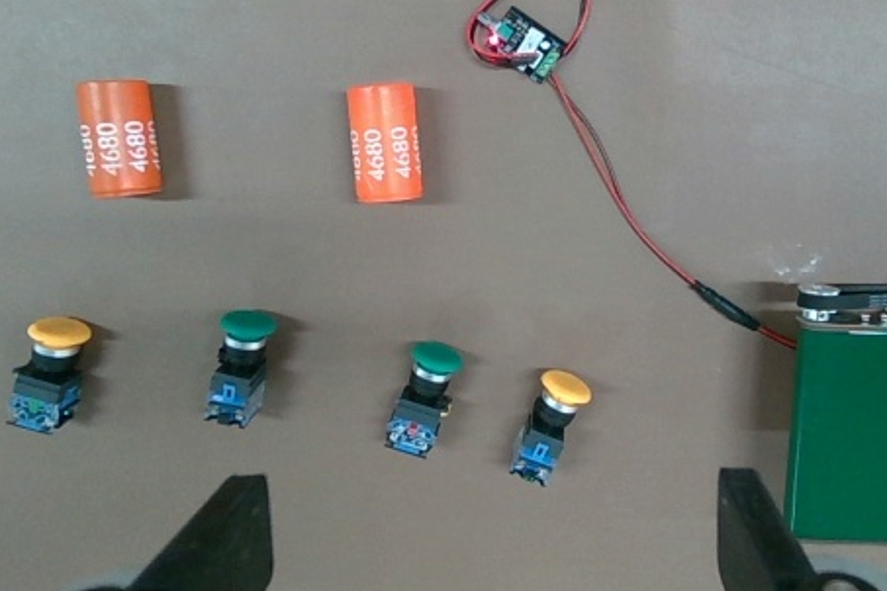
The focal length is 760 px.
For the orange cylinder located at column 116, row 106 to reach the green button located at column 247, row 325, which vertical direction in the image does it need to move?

down

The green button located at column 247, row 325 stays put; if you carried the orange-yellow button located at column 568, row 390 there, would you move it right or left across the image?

left

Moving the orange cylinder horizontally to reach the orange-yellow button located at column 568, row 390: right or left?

right

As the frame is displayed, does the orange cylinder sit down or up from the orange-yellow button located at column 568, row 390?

up

